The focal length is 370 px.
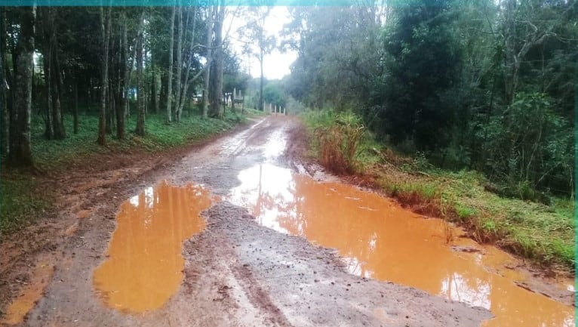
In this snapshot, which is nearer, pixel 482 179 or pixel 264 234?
pixel 264 234

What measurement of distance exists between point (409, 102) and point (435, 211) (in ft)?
25.9

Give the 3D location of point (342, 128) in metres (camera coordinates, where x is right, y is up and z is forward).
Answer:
(1.60, 1.05, 10.87)

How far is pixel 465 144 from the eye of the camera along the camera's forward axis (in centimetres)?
1505

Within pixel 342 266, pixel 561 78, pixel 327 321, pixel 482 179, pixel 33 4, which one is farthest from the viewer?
pixel 561 78

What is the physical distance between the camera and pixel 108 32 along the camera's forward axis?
11.0 m

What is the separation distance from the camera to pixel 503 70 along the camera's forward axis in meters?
14.2

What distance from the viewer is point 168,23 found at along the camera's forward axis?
18625 mm

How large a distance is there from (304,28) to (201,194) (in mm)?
27769

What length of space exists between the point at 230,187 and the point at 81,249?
159 inches

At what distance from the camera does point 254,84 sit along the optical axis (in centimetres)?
5294

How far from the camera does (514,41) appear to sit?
13.4 m

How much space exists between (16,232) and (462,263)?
6358 mm

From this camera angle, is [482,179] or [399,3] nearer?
[482,179]

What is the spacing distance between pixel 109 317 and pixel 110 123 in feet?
37.1

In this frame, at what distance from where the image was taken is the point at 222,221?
635cm

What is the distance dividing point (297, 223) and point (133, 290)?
3.27 metres

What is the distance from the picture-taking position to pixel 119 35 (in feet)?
42.1

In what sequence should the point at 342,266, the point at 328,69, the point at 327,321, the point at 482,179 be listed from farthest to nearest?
1. the point at 328,69
2. the point at 482,179
3. the point at 342,266
4. the point at 327,321

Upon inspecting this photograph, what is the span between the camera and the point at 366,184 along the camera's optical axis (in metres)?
9.49

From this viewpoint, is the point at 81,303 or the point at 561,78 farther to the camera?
the point at 561,78

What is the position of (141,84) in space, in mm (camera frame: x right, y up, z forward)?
(-5690, 3027, 14141)

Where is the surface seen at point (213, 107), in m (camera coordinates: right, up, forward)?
(-5.12, 3.77, 24.77)
